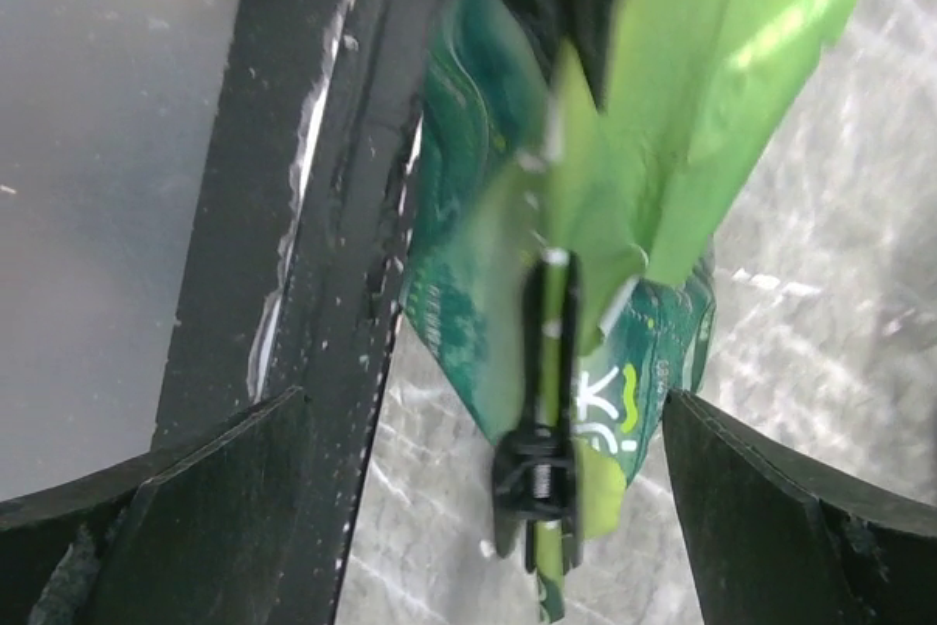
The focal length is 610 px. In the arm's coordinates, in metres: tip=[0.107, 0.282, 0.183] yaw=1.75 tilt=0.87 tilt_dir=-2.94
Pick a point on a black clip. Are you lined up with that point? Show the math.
Black clip: pixel (535, 466)
Spot straight below the gripper: (511, 364)
Error right in the picture ≈ 0.012 m
Error up in the picture ≈ -0.016 m
Picture right, in the arm's axes = (cos(yaw), sin(yaw)) = (cos(1.75), sin(1.75)) = (-0.178, 0.984)
Picture up, in the arm's axes = (-sin(yaw), cos(yaw)) = (-0.984, -0.178)
Move = error right × picture right + error up × picture up = 0.012 × (-0.178, 0.984) + (-0.016) × (-0.984, -0.178) = (0.014, 0.015) m
New position = tip + move = (0.107, 0.282) + (0.014, 0.015) = (0.121, 0.297) m
Length of the move = √(0.014² + 0.015²) = 0.021 m
Lined up (within 0.02 m)? 0.021 ≥ 0.02, so no
